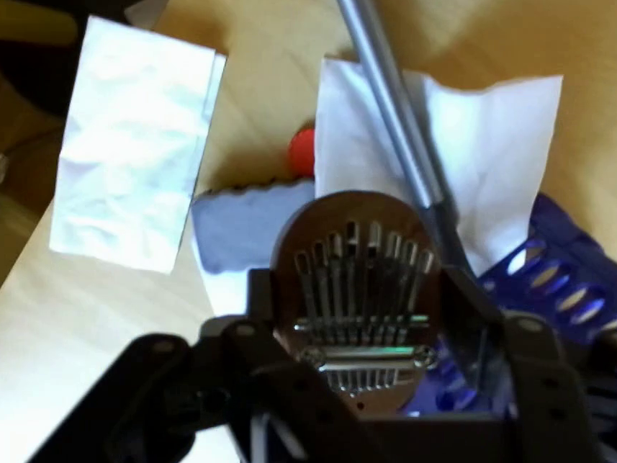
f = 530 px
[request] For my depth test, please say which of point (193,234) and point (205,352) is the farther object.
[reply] point (193,234)
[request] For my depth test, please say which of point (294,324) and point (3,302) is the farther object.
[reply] point (3,302)
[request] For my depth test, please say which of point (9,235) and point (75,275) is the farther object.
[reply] point (9,235)
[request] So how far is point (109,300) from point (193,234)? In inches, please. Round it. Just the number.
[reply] 4
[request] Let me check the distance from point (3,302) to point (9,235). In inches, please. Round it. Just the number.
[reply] 31
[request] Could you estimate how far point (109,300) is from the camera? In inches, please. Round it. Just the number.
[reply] 16
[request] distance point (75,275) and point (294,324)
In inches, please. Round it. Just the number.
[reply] 12
